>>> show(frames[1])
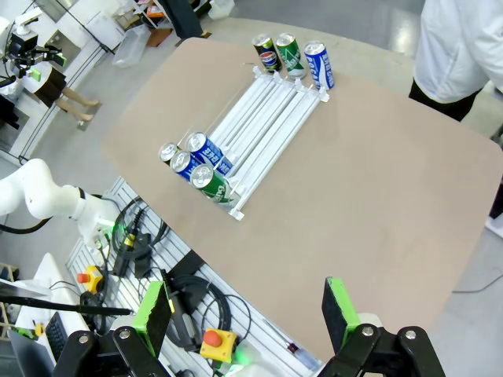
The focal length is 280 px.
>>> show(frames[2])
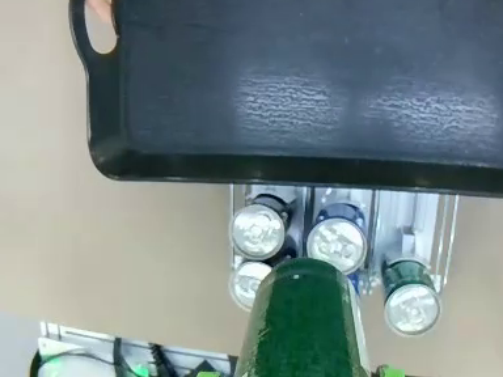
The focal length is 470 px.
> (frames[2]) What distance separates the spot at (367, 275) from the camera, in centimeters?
Roughly 52.6 cm
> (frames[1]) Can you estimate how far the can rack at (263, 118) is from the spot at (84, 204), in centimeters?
Roughly 66.6 cm
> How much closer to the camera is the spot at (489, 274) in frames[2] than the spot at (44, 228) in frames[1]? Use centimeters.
213.8 cm
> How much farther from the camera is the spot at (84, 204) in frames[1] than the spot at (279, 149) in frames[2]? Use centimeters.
50.9 cm
